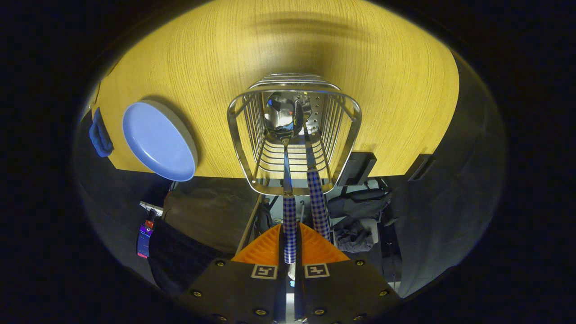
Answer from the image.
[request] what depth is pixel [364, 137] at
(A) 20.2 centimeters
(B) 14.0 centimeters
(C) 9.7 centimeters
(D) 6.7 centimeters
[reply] (A) 20.2 centimeters
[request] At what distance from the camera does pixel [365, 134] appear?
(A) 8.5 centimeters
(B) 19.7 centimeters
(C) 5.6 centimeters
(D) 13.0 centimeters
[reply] (B) 19.7 centimeters
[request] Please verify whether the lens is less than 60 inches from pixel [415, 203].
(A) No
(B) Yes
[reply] (B) Yes
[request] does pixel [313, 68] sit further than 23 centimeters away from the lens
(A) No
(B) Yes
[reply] (A) No
